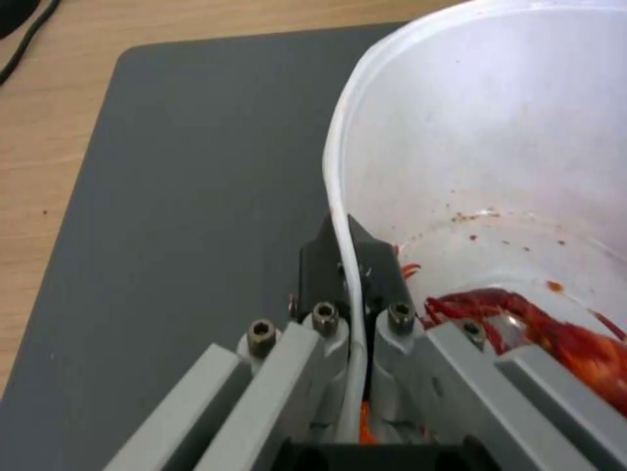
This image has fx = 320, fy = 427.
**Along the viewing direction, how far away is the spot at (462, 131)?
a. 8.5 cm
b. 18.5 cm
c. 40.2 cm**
b. 18.5 cm

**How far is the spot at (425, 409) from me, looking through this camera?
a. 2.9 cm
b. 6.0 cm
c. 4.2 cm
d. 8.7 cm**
d. 8.7 cm

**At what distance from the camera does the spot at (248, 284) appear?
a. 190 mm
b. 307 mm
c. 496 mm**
a. 190 mm

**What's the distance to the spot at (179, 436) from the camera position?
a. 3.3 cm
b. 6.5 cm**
b. 6.5 cm

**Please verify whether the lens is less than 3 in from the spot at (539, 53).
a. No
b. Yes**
a. No

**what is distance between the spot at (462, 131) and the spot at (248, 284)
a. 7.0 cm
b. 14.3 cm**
b. 14.3 cm

